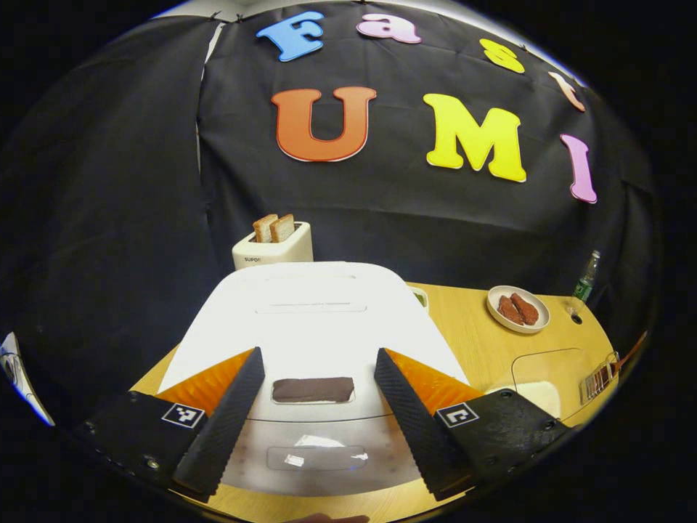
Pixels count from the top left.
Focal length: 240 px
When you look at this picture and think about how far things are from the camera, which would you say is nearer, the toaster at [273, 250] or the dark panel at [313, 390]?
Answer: The nearer one is the dark panel.
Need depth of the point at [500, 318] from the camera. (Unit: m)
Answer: 0.438 metres from the camera.
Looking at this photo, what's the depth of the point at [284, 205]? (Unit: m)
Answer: I'd say 0.654 metres.
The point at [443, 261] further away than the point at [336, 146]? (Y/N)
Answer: Y.
